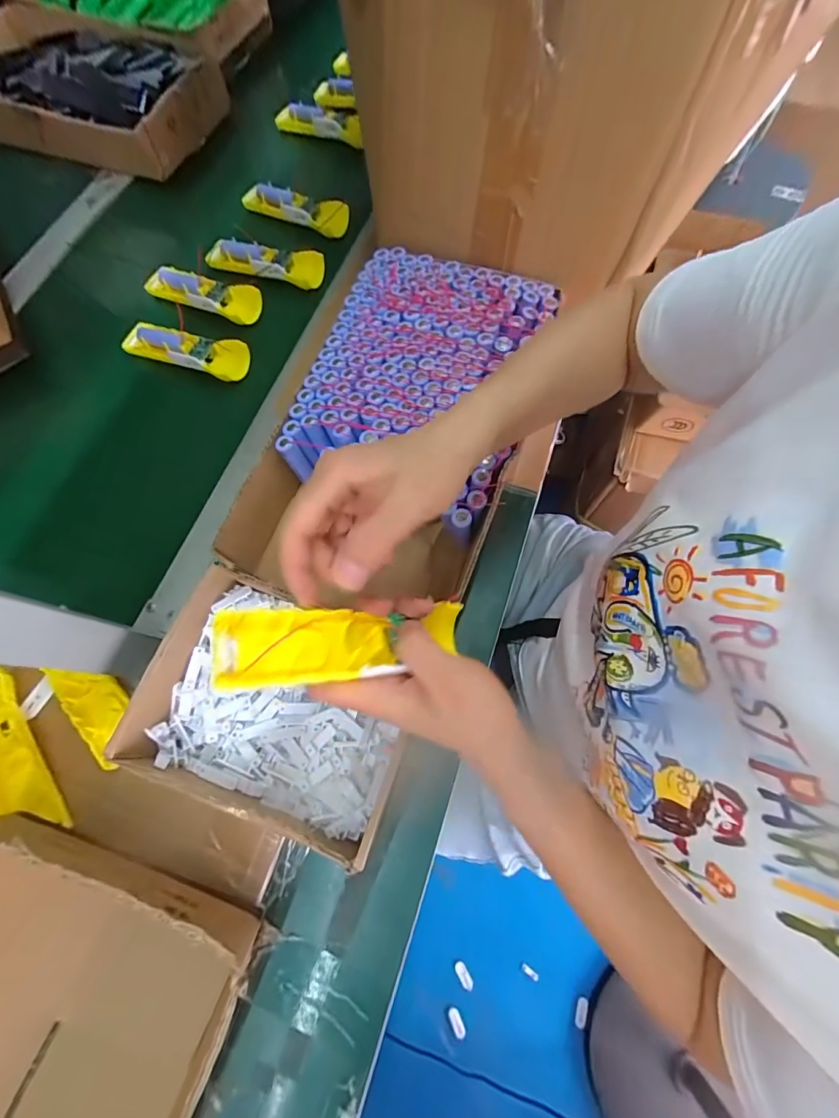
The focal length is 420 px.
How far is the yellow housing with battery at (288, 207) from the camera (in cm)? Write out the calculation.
Endpoints: (247, 191), (349, 225)
Actual span: about 14.8 cm
Span in the image = sqrt((349 - 247)^2 + (225 - 191)^2) = 108 px
Depth = focal length * actual span / span in the image = 420 * 14.8 / 108 = 57.6 cm
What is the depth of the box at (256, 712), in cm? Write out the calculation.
Endpoints: (146, 667), (392, 781)
Actual span: about 23.0 cm
Span in the image = sqrt((392 - 146)^2 + (781 - 667)^2) = 271 px
Depth = focal length * actual span / span in the image = 420 * 23.0 / 271 = 35.6 cm
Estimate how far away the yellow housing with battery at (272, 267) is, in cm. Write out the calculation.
Endpoints: (205, 256), (325, 273)
Actual span: about 15.9 cm
Span in the image = sqrt((325 - 205)^2 + (273 - 256)^2) = 121 px
Depth = focal length * actual span / span in the image = 420 * 15.9 / 121 = 55.2 cm
